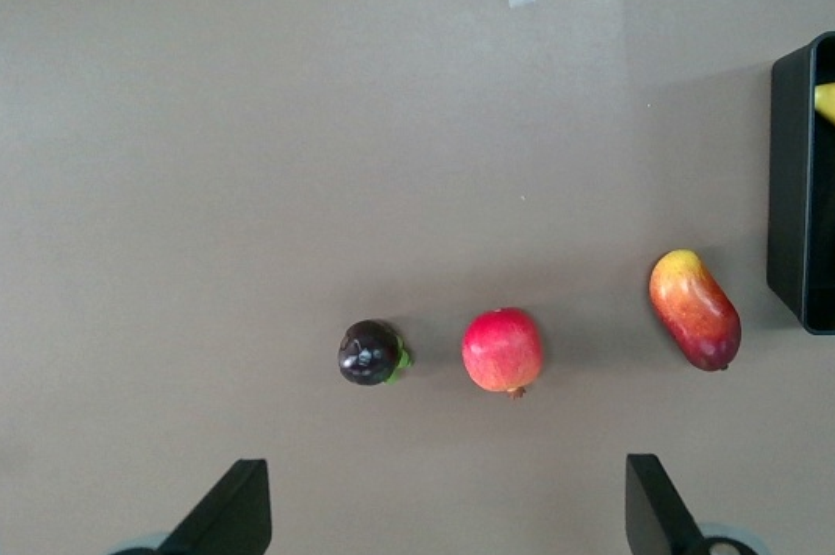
### Suppose something hits the oblong red-yellow fruit at x=695, y=309 on the side next to the small dark fruit at x=369, y=353. Does the oblong red-yellow fruit at x=695, y=309 move left or right in the image?
A. right
B. left
A. right

### If I stand where the camera is, which way do I move my hand to go from the small dark fruit at x=369, y=353 to the oblong red-yellow fruit at x=695, y=309, right or left?
A. left
B. right
B. right

